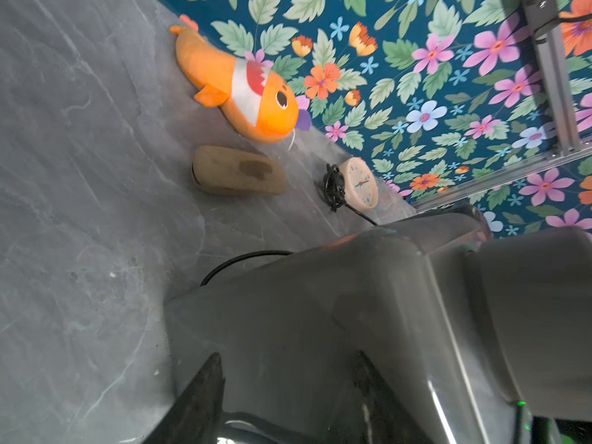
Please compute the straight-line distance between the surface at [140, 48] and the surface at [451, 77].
roughly 0.575 metres
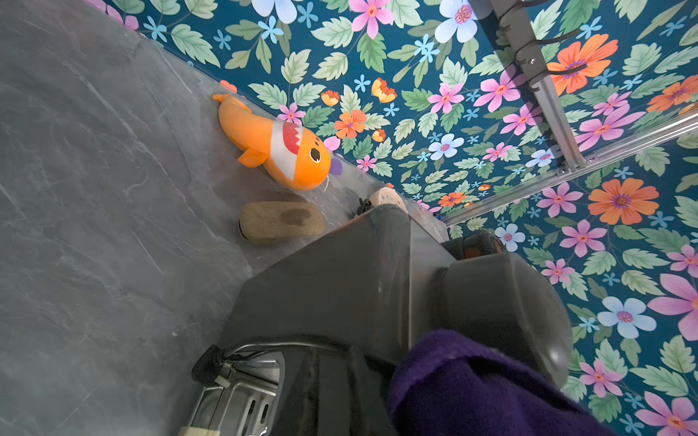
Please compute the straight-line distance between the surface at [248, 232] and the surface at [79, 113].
roughly 0.240 metres
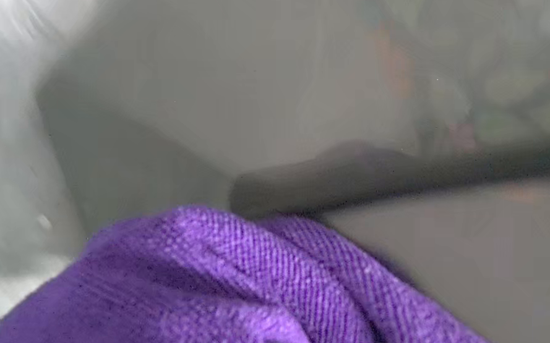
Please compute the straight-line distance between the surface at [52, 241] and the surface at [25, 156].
roughly 0.042 metres
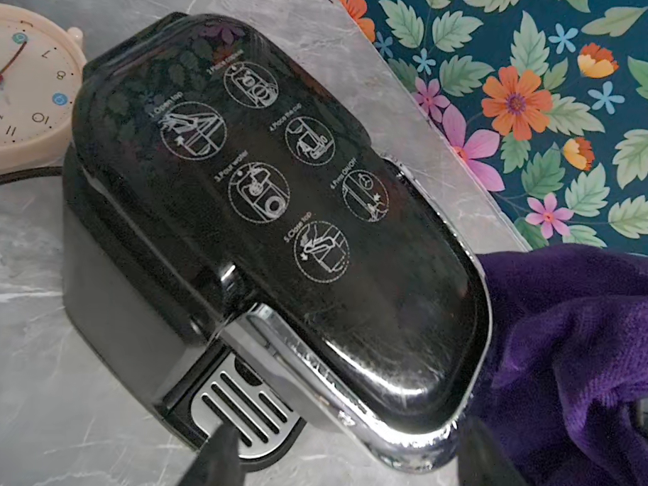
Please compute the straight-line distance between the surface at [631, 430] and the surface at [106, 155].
roughly 0.209 metres
